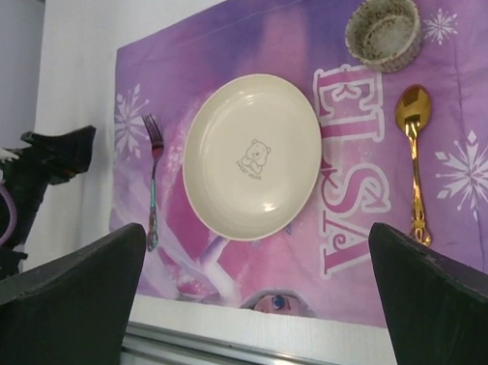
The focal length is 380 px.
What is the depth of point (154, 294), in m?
0.54
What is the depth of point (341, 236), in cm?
39.9
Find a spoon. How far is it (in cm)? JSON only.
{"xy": [413, 111], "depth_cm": 36.8}
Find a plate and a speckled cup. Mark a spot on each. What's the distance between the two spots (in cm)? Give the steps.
Plate: at (253, 140), depth: about 47.0 cm
Speckled cup: at (383, 30), depth: about 39.5 cm
Gap across the image: about 17.6 cm
Depth gap = 47.0 - 39.5 = 7.5 cm
Distance = sqrt(gap across the image^2 + depth gap^2) = sqrt(17.6^2 + 7.5^2) = 19.1 cm
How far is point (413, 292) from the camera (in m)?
0.11
